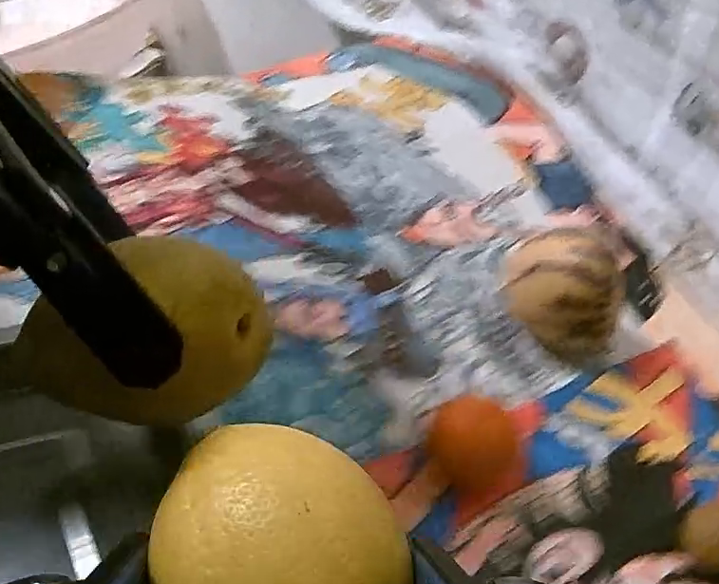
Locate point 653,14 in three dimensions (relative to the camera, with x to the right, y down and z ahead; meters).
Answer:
(0.164, -0.156, 0.349)

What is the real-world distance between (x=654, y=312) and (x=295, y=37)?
20.21 inches

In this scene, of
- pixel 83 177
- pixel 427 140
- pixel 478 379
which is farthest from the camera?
pixel 427 140

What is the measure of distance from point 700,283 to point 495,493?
7.29 inches

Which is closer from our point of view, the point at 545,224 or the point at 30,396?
the point at 30,396

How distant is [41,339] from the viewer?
172mm

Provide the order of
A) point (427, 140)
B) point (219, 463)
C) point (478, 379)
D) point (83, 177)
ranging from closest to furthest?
point (219, 463) < point (83, 177) < point (478, 379) < point (427, 140)

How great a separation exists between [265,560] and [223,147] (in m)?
0.276

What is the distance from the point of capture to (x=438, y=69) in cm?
45.0

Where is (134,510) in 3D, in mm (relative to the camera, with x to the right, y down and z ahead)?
(-71, 69, 211)

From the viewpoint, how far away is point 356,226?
1.129 ft

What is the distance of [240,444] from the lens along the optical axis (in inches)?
5.16

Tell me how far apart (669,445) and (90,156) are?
299 millimetres

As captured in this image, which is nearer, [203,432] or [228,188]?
[203,432]

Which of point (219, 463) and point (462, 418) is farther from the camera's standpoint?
point (462, 418)

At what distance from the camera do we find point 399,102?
420 mm

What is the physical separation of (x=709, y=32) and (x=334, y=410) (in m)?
0.273

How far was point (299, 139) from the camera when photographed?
0.384m

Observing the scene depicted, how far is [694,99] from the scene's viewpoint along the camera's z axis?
341mm

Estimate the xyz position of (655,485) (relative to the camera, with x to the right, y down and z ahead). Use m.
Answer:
(0.121, 0.074, 0.261)

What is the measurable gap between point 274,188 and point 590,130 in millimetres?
192

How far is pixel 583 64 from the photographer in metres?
0.395

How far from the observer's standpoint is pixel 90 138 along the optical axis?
13.35 inches
